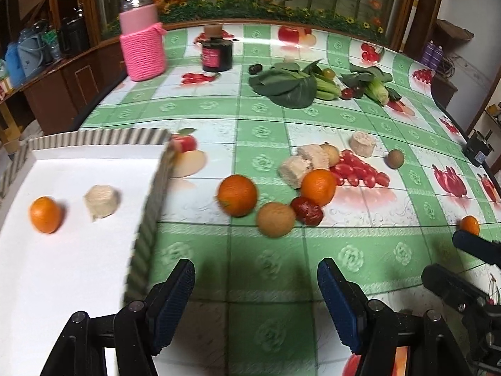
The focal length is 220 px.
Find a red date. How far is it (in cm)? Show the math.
Location: (306, 210)
Edges: (291, 201), (320, 221)
Size in pixels = √((320 − 291)² + (221 − 201)²) = 35 px
Physical size ≈ 2.8 cm
Depth = focal length × physical size ÷ size in pixels = 220 × 2.8 ÷ 35 = 17.6 cm
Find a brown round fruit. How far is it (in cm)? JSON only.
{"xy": [275, 219], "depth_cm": 15.0}
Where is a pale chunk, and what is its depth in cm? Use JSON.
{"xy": [101, 200], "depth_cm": 14.9}
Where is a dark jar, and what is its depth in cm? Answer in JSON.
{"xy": [217, 54], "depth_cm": 30.2}
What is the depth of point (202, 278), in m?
0.143
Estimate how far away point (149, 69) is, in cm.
30.1
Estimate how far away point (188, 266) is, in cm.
10.6
